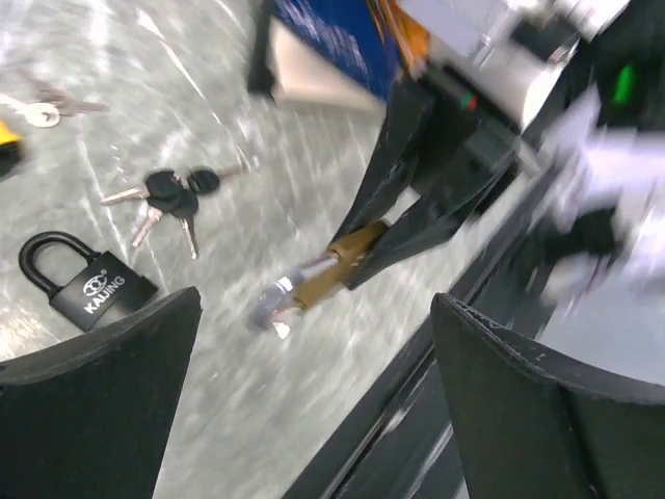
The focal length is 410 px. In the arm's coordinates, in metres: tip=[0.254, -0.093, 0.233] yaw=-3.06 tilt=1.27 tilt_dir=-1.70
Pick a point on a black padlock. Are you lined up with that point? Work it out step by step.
Black padlock: pixel (86, 282)
Spot straight below the gripper: (172, 347)
Gap right in the image ~ -0.069 m
Gap up in the image ~ 0.038 m
Image right, in the arm's axes = (cos(yaw), sin(yaw)) = (cos(-3.06), sin(-3.06)) = (-0.997, -0.082)
Image up, in the arm's axes = (-sin(yaw), cos(yaw)) = (0.082, -0.997)
Move = gap right * image right + gap up * image up = -0.069 * (-0.997, -0.082) + 0.038 * (0.082, -0.997) = (0.072, -0.032) m
Target = tip + move = (0.254, -0.093) + (0.072, -0.032) = (0.326, -0.125) m
Length of the move = sqrt(0.072**2 + (-0.032)**2) = 0.079 m
Lined up (within 0.02 m)? 0.079 >= 0.02, so no
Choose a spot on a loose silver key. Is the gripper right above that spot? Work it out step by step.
Loose silver key: pixel (45, 110)
Spot straight below the gripper: (172, 347)
Gap right in the image ~ -0.121 m
Gap up in the image ~ 0.173 m
Image right, in the arm's axes = (cos(yaw), sin(yaw)) = (cos(-3.06), sin(-3.06)) = (-0.997, -0.082)
Image up, in the arm's axes = (-sin(yaw), cos(yaw)) = (0.082, -0.997)
Move = gap right * image right + gap up * image up = -0.121 * (-0.997, -0.082) + 0.173 * (0.082, -0.997) = (0.135, -0.163) m
Target = tip + move = (0.254, -0.093) + (0.135, -0.163) = (0.389, -0.256) m
Length of the move = sqrt(0.135**2 + (-0.163)**2) = 0.212 m
Lined up (within 0.02 m)? 0.212 >= 0.02, so no
